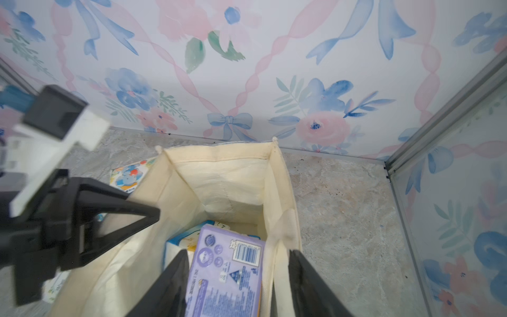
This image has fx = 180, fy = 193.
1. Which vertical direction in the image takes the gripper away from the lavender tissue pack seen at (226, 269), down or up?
up
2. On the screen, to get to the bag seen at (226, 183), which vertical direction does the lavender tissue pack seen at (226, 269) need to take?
up
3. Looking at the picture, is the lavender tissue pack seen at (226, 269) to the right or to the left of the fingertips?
left
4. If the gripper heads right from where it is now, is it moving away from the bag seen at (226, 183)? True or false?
true
